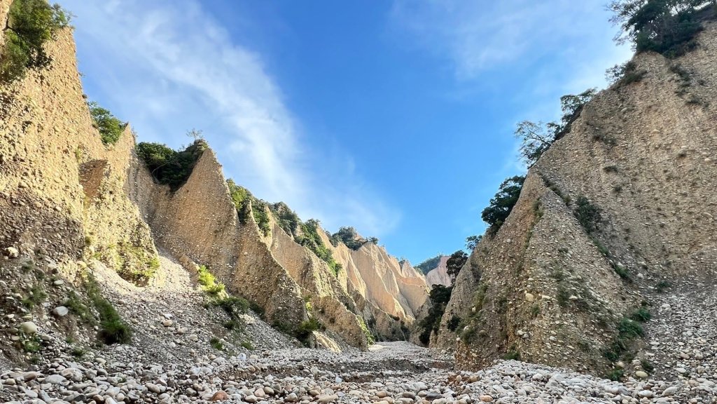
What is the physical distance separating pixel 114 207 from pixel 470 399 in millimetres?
17691

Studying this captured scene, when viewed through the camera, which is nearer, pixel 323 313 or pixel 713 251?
pixel 713 251

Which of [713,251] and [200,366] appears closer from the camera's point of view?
[200,366]

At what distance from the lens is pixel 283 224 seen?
5409 centimetres

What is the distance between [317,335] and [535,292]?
14.5 m

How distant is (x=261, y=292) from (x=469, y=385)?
1680 cm

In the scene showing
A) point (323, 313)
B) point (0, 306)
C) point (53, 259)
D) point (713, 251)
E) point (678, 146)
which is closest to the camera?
point (0, 306)

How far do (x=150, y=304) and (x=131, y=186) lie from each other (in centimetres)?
1214

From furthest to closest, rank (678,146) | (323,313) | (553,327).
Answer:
(323,313), (678,146), (553,327)

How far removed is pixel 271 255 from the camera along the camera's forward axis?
2444 centimetres

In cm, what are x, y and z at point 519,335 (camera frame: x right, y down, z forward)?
(633, 523, 1399)

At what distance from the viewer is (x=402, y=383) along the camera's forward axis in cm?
1055

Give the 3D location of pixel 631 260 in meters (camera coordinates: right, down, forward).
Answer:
(14.37, 3.08, 18.80)

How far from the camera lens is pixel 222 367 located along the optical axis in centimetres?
1006

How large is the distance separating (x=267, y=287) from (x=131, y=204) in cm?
920

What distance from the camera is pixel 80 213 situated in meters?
12.5

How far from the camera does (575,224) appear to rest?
1914 centimetres

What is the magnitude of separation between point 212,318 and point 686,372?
1840 cm

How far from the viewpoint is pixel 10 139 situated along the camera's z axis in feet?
34.8

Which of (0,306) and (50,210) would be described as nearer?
(0,306)

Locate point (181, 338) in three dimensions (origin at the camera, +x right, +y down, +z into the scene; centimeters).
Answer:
(-690, 530, 1388)

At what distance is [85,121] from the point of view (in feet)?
55.7

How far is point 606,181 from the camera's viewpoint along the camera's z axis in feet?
75.4
